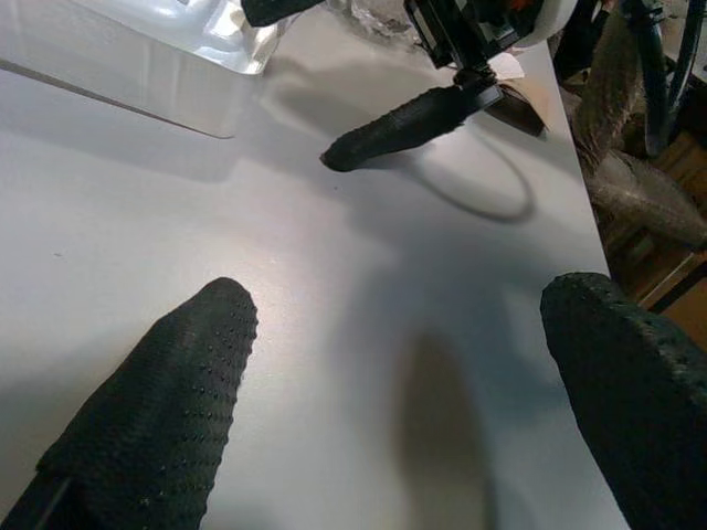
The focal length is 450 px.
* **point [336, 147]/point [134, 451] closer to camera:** point [134, 451]
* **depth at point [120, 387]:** 6.2 centimetres
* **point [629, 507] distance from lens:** 7.1 centimetres
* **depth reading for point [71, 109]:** 13.6 centimetres
